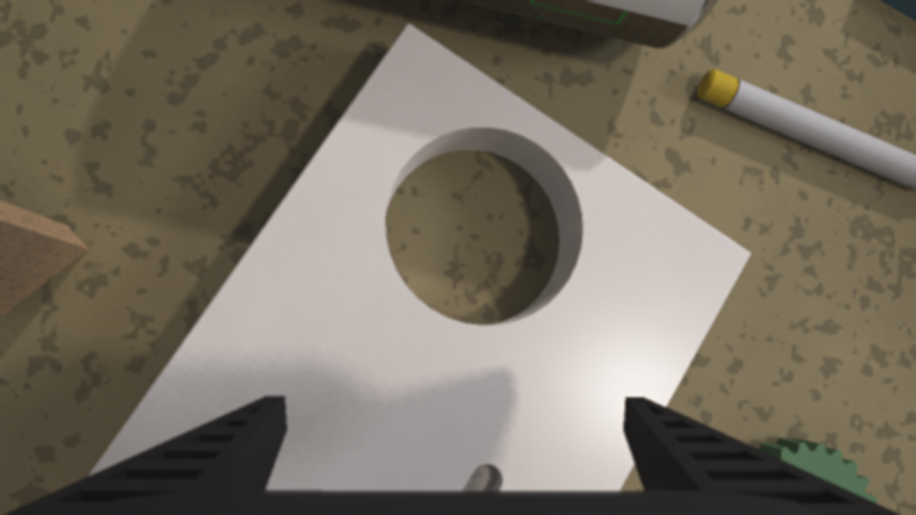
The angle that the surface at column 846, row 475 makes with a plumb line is 90°.
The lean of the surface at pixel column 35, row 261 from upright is 0°.
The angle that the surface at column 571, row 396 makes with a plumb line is 90°.
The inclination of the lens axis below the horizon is 80°.
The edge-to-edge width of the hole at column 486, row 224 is 5 cm.
